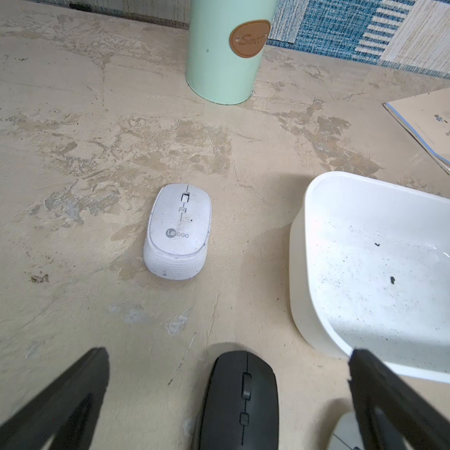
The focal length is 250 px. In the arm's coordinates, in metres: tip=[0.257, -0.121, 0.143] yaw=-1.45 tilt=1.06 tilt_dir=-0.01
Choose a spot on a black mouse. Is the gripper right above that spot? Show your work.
Black mouse: at (239, 416)
Spot straight below the gripper: (196, 377)
Offset right in the image ≈ 0.028 m
Offset up in the image ≈ -0.023 m
Image right, in the arm's axes = (cos(yaw), sin(yaw)) = (cos(-1.45), sin(-1.45)) = (0.121, -0.993)
Image up, in the arm's axes = (-sin(yaw), cos(yaw)) = (0.993, 0.121)
Move = offset right × image right + offset up × image up = 0.028 × (0.121, -0.993) + (-0.023) × (0.993, 0.121) = (-0.019, -0.031) m
Goal = tip + move = (0.257, -0.121) + (-0.019, -0.031) = (0.238, -0.152) m
Length of the move = √((-0.019)² + (-0.031)²) = 0.036 m
Lined up (within 0.02 m)? 0.036 ≥ 0.02, so no
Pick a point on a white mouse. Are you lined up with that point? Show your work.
White mouse: at (179, 222)
Spot straight below the gripper: (196, 377)
Offset right in the image ≈ -0.027 m
Offset up in the image ≈ 0.112 m
Image right, in the arm's axes = (cos(yaw), sin(yaw)) = (cos(-1.45), sin(-1.45)) = (0.121, -0.993)
Image up, in the arm's axes = (-sin(yaw), cos(yaw)) = (0.993, 0.121)
Move = offset right × image right + offset up × image up = -0.027 × (0.121, -0.993) + 0.112 × (0.993, 0.121) = (0.108, 0.040) m
Goal = tip + move = (0.257, -0.121) + (0.108, 0.040) = (0.365, -0.081) m
Length of the move = √(0.108² + 0.040²) = 0.115 m
Lined up (within 0.02 m)? 0.115 ≥ 0.02, so no
